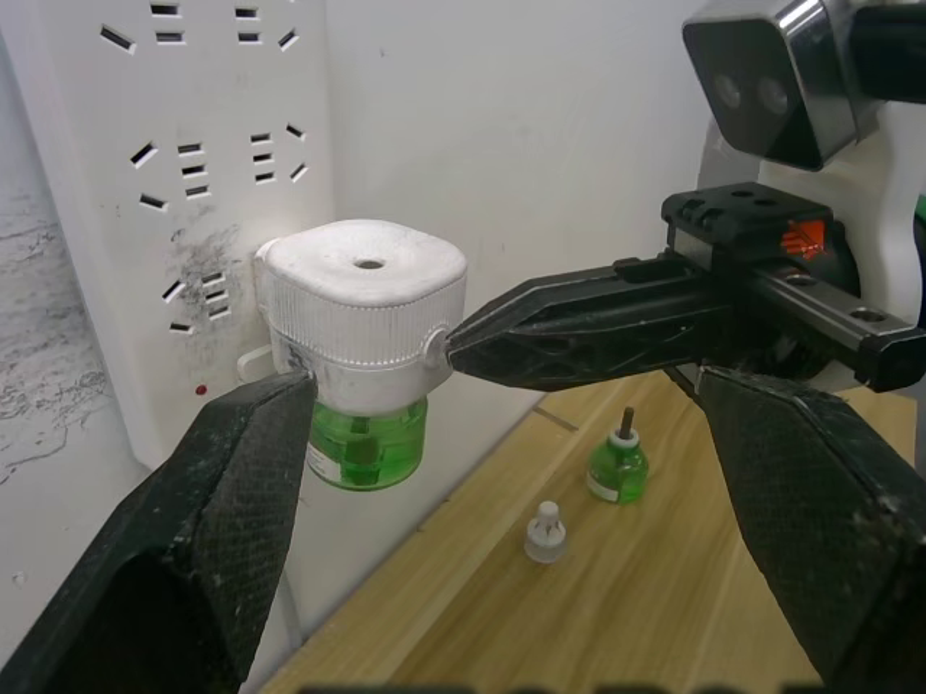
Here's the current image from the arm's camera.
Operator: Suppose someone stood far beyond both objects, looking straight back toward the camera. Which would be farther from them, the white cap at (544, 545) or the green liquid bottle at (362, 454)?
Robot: the green liquid bottle
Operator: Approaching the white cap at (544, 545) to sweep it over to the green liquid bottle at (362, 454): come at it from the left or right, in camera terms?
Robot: right
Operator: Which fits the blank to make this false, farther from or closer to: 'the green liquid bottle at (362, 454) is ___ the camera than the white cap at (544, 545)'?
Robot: farther from
